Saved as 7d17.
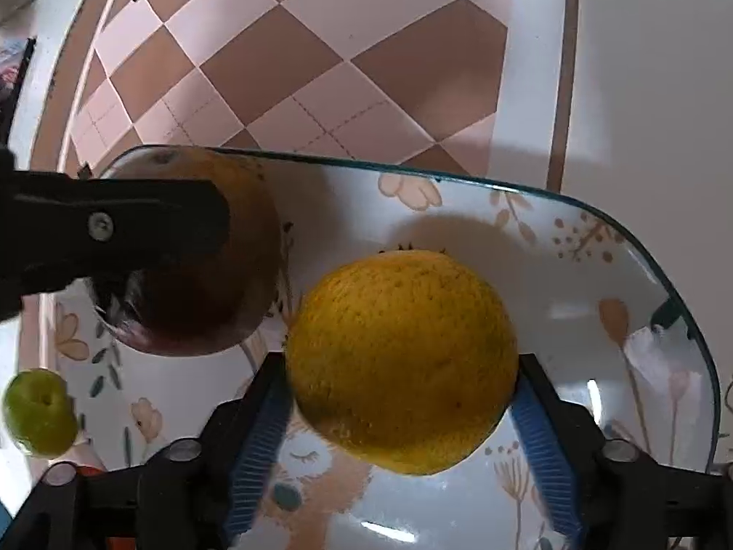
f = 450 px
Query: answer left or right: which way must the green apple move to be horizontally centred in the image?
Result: Right
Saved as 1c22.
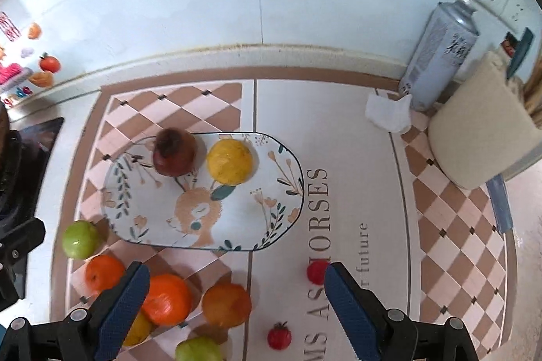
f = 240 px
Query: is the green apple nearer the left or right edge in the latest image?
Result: Left
